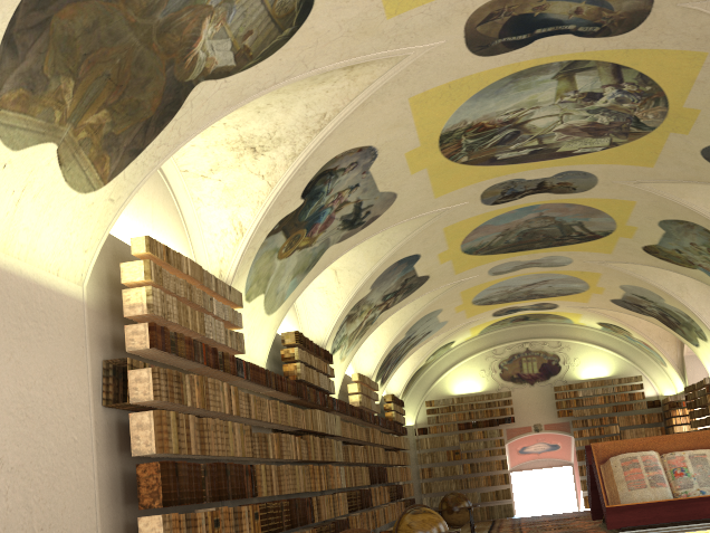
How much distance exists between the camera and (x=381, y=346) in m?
29.9

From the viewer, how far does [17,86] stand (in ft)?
27.1

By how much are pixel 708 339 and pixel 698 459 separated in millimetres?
22733

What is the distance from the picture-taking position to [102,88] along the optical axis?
934 cm

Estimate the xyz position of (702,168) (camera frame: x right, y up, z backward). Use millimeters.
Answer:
(6455, 1821, -18293)

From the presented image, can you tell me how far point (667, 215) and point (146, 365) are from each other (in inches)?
556

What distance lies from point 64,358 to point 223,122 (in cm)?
471

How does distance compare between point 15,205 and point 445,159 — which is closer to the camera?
point 15,205

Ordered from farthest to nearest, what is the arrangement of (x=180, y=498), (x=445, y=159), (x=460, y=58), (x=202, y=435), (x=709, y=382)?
(x=709, y=382)
(x=445, y=159)
(x=460, y=58)
(x=202, y=435)
(x=180, y=498)

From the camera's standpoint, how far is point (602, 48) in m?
14.0

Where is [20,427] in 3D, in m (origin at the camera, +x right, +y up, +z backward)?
(-2.90, -1.40, -8.64)

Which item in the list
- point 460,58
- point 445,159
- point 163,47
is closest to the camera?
point 163,47

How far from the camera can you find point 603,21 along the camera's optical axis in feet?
43.1

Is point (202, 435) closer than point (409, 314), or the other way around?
point (202, 435)

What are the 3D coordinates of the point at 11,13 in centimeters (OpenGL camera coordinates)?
(-262, 192, -775)

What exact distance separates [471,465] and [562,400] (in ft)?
14.6

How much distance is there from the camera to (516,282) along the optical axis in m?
30.5

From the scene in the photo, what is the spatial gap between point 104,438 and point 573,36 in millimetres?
8069

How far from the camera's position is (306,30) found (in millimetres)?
11208

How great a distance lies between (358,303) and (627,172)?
274 inches

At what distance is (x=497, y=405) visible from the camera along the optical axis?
38254 millimetres

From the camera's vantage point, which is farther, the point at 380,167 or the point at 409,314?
the point at 409,314

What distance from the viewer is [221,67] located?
10748 millimetres
